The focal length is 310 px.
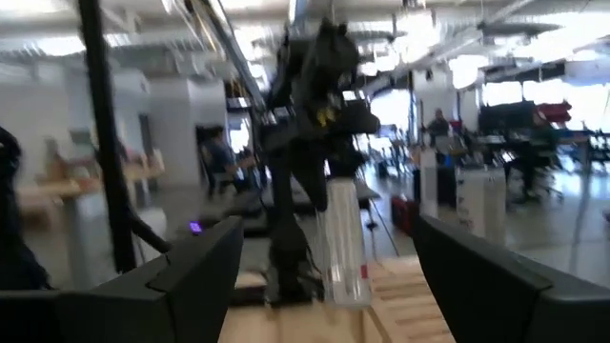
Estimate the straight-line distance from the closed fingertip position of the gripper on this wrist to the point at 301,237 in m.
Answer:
0.62

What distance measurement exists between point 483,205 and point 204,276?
0.42m

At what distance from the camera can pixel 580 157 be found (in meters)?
4.32

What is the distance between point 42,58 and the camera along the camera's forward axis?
166.14 inches

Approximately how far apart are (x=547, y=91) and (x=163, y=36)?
5749 mm

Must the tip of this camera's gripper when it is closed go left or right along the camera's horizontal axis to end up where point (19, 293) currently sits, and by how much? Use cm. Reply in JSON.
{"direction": "left", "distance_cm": 4.3}

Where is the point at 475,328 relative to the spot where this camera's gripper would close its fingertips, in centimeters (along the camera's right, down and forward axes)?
(3.2, 2.0, -3.4)

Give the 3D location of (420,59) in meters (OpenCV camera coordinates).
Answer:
(1.863, -1.785, 4.840)

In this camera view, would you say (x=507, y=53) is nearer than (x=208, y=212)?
No

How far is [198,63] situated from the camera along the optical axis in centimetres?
503.2

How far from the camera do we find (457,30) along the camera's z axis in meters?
4.40

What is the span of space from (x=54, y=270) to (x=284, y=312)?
322.3cm

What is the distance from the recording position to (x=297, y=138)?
1.252 ft

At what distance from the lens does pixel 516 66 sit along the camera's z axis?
15.781ft

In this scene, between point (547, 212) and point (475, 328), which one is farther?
point (547, 212)

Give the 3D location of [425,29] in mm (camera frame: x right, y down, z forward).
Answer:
(1733, -2024, 4319)

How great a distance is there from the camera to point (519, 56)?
15.733 feet

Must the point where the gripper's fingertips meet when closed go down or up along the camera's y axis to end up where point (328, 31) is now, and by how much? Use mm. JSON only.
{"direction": "up", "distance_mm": 201}

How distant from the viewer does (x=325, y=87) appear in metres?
0.42

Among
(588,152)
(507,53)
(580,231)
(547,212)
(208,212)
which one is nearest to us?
(208,212)

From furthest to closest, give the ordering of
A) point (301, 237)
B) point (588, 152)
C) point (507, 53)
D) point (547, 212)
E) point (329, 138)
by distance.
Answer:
1. point (507, 53)
2. point (588, 152)
3. point (547, 212)
4. point (301, 237)
5. point (329, 138)

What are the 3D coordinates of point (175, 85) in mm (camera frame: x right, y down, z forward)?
(-2064, -1434, 5034)

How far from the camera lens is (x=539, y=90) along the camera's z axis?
15.590 ft

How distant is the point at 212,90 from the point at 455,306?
17.867ft

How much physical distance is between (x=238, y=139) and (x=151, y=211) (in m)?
2.60

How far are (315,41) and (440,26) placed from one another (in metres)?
4.74

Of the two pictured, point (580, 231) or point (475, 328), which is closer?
point (475, 328)
